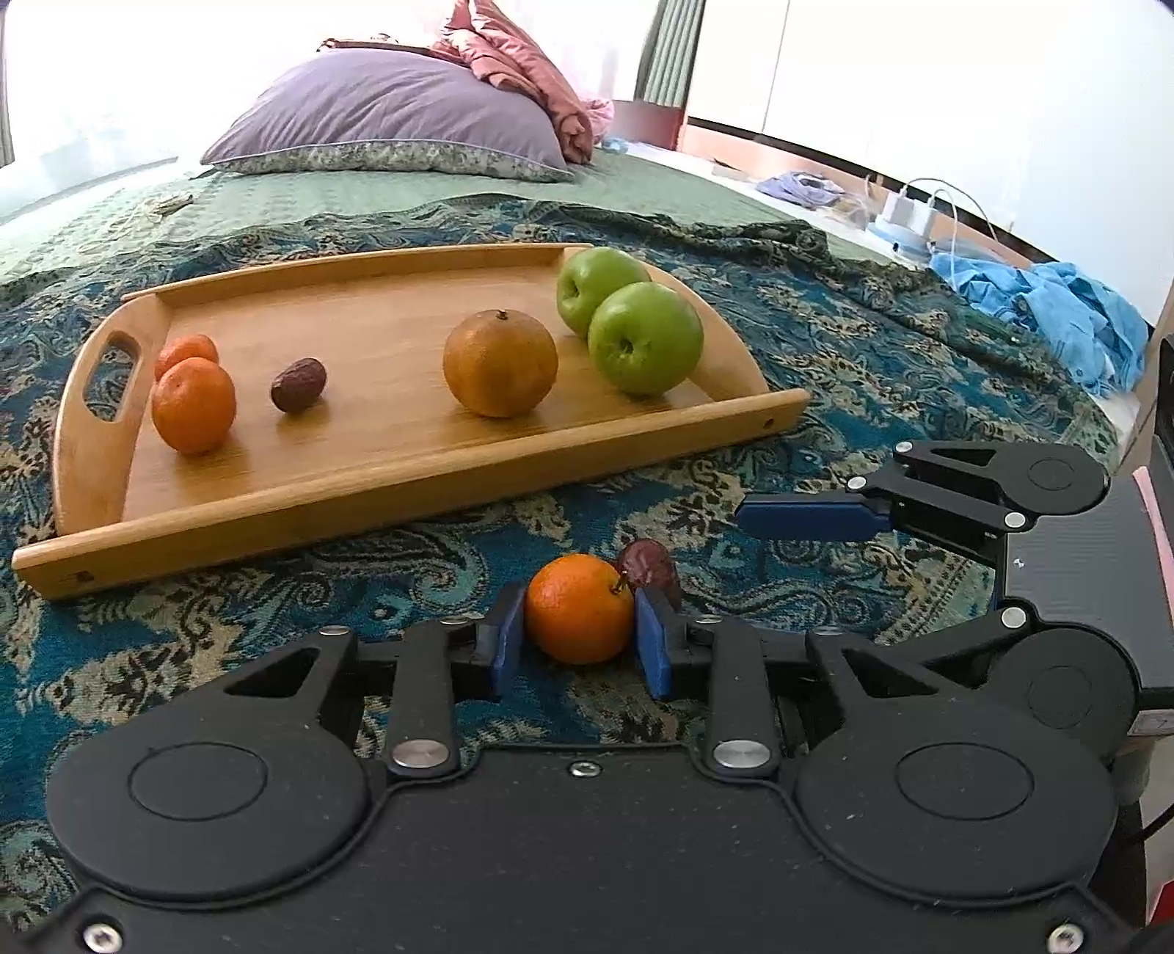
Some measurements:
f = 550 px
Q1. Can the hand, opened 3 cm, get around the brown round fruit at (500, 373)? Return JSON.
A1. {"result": false}

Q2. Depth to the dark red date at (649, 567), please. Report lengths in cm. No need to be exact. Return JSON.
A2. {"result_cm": 17}

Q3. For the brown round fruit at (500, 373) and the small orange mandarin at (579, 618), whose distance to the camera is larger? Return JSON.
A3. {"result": "brown round fruit"}

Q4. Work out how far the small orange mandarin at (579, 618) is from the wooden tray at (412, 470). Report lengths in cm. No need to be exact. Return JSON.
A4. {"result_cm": 8}

